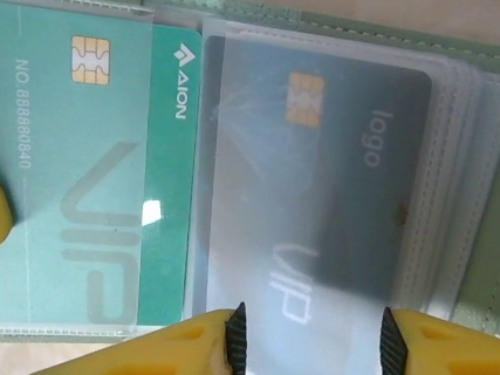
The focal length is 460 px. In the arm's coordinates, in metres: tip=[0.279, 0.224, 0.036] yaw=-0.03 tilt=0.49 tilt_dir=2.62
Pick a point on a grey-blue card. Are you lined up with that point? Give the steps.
Grey-blue card: at (346, 176)
Where the gripper would land: (342, 294)
Gap right in the image ≈ 0.001 m
Gap up in the image ≈ 0.029 m
Image right, in the arm's axes = (cos(yaw), sin(yaw)) = (cos(-0.03), sin(-0.03)) = (1.000, -0.030)
Image up, in the arm's axes = (-sin(yaw), cos(yaw)) = (0.030, 1.000)
Move = gap right · image right + gap up · image up = 0.001 · (1.000, -0.030) + 0.029 · (0.030, 1.000) = (0.002, 0.029) m
Target = tip + move = (0.279, 0.224) + (0.002, 0.029) = (0.281, 0.253) m
Length of the move = √(0.002² + 0.029²) = 0.029 m
Lined up (within 0.02 m)? 0.029 ≥ 0.02, so no
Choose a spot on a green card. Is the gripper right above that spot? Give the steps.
Green card: at (54, 176)
Where the gripper would land: (342, 294)
Gap right in the image ≈ -0.072 m
Gap up in the image ≈ 0.025 m
Image right, in the arm's axes = (cos(yaw), sin(yaw)) = (cos(-0.03), sin(-0.03)) = (1.000, -0.030)
Image up, in the arm's axes = (-sin(yaw), cos(yaw)) = (0.030, 1.000)
Move = gap right · image right + gap up · image up = -0.072 · (1.000, -0.030) + 0.025 · (0.030, 1.000) = (-0.071, 0.027) m
Target = tip + move = (0.279, 0.224) + (-0.071, 0.027) = (0.208, 0.251) m
Length of the move = √((-0.071)² + 0.027²) = 0.076 m
Lined up (within 0.02 m)? 0.076 ≥ 0.02, so no
